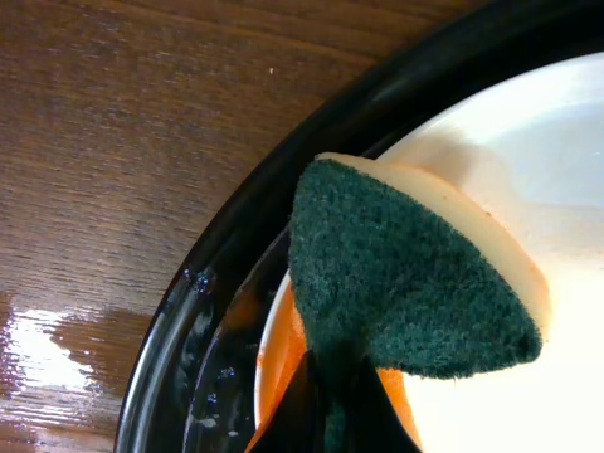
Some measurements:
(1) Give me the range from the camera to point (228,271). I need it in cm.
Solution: About 12.6 centimeters
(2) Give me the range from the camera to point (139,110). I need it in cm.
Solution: About 12.3 centimeters
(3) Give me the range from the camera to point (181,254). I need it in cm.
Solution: About 13.3 centimeters
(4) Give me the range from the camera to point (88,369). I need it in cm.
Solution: About 14.8 centimeters
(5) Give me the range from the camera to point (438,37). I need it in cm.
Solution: About 10.6 centimeters
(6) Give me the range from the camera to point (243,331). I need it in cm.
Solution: About 12.9 centimeters
